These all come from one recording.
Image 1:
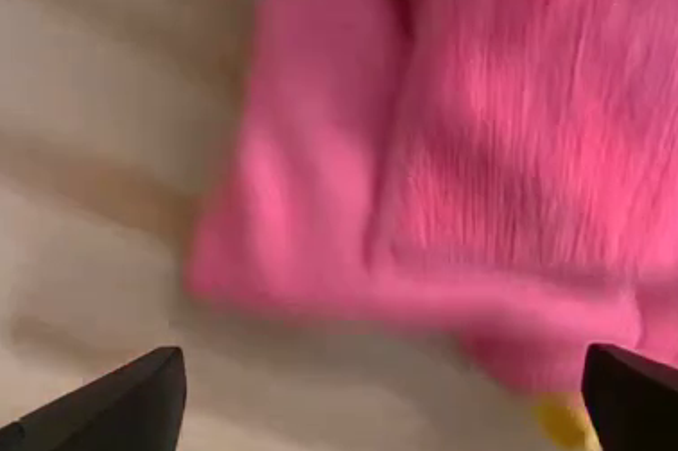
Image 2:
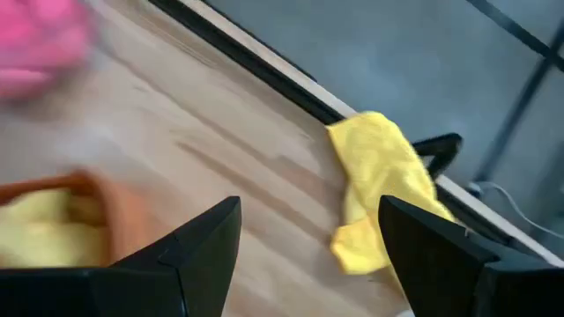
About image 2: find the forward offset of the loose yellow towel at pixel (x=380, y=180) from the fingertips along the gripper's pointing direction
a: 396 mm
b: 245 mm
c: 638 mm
b: 245 mm
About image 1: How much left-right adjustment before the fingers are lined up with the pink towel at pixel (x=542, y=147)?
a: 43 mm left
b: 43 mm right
b: 43 mm right
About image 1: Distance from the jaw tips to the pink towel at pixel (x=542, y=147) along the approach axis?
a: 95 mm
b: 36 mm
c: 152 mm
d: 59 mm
d: 59 mm
